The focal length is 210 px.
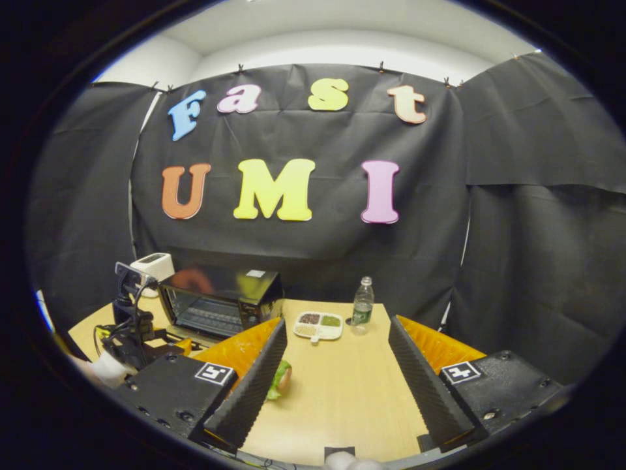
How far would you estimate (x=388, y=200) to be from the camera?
2.734ft

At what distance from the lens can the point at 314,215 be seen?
883mm

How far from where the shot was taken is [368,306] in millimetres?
589

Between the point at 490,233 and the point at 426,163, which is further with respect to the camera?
the point at 426,163

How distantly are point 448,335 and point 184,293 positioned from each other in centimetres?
122.3

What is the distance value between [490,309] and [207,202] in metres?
1.356

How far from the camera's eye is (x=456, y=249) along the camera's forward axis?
0.821 metres

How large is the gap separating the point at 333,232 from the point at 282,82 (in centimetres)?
92.9

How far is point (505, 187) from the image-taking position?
0.534m

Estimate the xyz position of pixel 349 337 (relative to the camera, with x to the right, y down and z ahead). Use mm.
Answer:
(108, 373, 592)

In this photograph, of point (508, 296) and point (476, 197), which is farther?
point (476, 197)

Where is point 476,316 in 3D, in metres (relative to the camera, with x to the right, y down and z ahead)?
(0.707, 0.412, 0.648)

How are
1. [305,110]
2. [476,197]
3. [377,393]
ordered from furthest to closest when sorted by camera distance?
[305,110]
[476,197]
[377,393]

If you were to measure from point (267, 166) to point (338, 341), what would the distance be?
830 millimetres

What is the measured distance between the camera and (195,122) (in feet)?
2.774

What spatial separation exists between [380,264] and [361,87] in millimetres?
997

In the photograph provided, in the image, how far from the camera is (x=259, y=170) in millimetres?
881

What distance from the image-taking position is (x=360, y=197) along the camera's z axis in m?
0.849

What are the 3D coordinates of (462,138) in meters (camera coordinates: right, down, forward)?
(0.717, -0.555, 0.733)

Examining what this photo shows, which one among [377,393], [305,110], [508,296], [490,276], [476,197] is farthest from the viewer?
[305,110]

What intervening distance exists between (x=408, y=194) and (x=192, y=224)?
3.348 feet

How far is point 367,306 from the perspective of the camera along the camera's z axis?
58.9 cm

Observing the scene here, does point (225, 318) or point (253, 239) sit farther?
point (253, 239)
